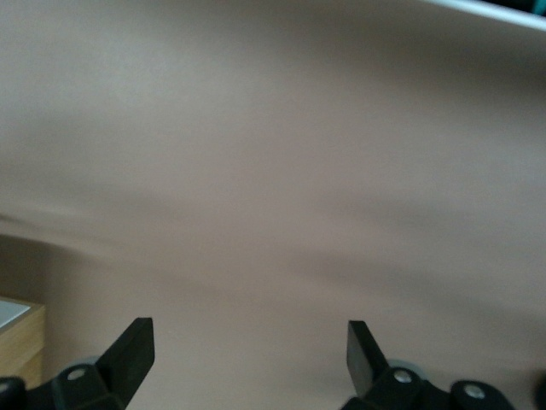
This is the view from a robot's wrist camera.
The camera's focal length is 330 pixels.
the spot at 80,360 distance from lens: 51.9 cm
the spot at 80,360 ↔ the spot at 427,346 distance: 53.9 cm
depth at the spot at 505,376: 49.4 cm
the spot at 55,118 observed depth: 44.4 cm
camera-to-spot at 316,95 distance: 42.4 cm
